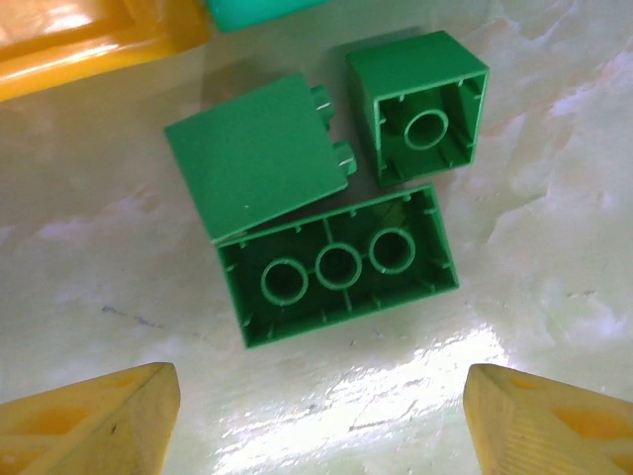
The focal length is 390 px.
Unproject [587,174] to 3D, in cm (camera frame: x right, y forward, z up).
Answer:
(9.4, 13.4, 2.2)

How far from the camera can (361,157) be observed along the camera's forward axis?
0.430ft

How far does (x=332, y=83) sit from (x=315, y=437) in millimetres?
122

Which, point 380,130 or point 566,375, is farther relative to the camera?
point 566,375

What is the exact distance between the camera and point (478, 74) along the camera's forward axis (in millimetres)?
100

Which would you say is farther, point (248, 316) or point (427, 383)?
point (427, 383)

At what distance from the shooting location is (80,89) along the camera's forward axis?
126 millimetres

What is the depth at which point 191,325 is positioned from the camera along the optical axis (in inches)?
5.19

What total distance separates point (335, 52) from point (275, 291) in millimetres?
81

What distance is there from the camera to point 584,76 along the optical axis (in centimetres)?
13.2

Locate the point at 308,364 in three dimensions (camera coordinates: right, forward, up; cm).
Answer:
(-0.3, 13.4, -4.4)

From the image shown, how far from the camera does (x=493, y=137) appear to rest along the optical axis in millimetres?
132

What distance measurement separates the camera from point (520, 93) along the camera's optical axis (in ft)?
0.433

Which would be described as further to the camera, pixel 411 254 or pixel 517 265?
pixel 517 265

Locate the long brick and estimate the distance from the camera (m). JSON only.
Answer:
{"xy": [336, 268], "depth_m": 0.117}

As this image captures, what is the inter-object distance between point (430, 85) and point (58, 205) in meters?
0.122

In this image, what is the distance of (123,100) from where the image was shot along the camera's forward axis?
12.7cm

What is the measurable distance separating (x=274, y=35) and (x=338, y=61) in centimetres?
2.3
